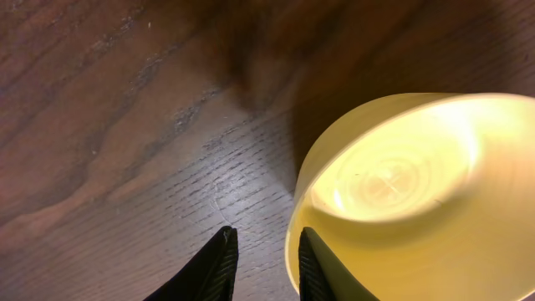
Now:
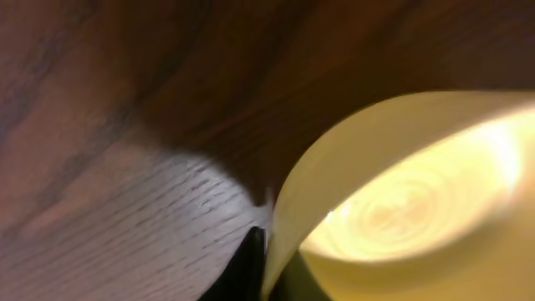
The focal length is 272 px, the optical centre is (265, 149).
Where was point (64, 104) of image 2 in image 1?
[151, 107]
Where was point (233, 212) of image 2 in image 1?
[260, 186]
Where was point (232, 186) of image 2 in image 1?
[260, 166]
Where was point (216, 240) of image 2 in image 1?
[246, 208]
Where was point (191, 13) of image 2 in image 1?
[239, 49]
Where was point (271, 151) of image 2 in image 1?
[289, 141]
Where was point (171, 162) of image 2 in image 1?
[219, 148]
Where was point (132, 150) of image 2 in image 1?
[192, 139]
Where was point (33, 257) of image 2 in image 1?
[113, 218]
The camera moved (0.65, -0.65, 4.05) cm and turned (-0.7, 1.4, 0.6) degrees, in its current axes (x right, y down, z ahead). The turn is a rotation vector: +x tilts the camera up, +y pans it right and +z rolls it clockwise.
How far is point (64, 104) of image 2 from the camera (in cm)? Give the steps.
Match in image 1: (151, 107)
Lens distortion: small
Corrected for the turn = (151, 107) rotated by (0.7, -1.4, -0.6) degrees = (142, 104)
Parallax in x = 142 - 64 = 78 px
Pixels from centre = 142 - 265 = -123 px
Depth = (focal length * move right - pixels from centre * move ahead) / parallax = (272 * 0.65 - (-123) * 4.05) / 78 = (176.8 - (-498.15)) / 78 = 674.95 / 78 = 8.7 cm
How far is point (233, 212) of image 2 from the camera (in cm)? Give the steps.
Match in image 1: (260, 186)
Lens distortion: small
Corrected for the turn = (260, 186) rotated by (0.7, -1.4, -0.6) degrees = (254, 183)
Parallax in y = 183 - 212 = -29 px
Pixels from centre = 183 - 149 = 34 px
Depth = (focal length * move down - pixels from centre * move ahead) / parallax = (272 * (-0.65) - 34 * 4.05) / (-29) = (-176.8 - 137.7) / (-29) = -314.5 / (-29) = 10.8 cm
